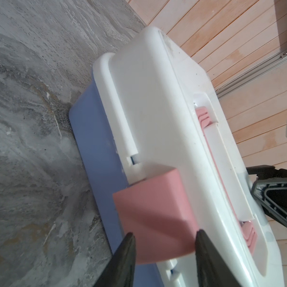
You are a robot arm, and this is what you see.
Compute the depth of the pink latch at (153, 209) in camera coordinates. Give it in m. -> roughly 0.097 m
How wide is the pink latch at (153, 209) from the gripper's point of view (m)? -> roughly 0.044 m
